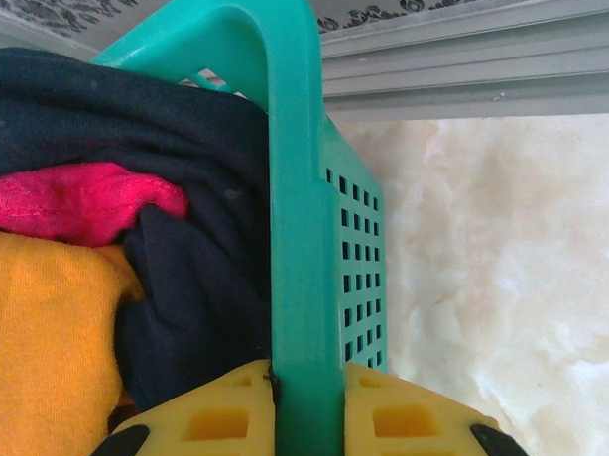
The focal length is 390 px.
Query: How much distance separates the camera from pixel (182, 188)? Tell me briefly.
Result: Depth: 5.4 inches.
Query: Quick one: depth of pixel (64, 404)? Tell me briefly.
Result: About 4.4 inches from the camera.
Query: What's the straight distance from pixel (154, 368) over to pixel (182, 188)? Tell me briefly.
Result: I get 2.4 inches.
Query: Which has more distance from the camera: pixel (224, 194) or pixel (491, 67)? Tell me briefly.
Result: Pixel (491, 67) is more distant.
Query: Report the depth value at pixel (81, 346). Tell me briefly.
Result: 4.7 inches from the camera.
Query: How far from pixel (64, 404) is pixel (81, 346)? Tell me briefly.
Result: ~0.7 inches
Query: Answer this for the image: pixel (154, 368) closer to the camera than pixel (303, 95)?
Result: nope
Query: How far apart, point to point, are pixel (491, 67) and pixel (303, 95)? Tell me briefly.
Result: ~4.9 inches
